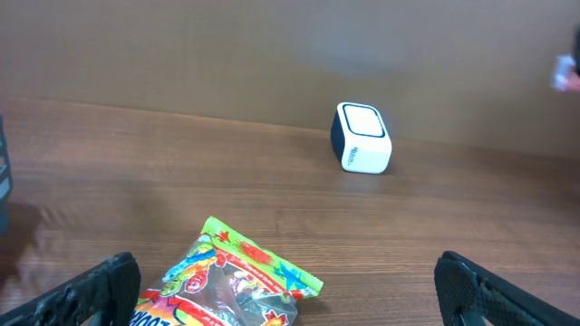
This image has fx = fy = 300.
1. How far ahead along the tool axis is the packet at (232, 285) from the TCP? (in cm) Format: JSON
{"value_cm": 11.7}
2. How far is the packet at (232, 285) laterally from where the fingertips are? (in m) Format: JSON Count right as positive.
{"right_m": -0.051}
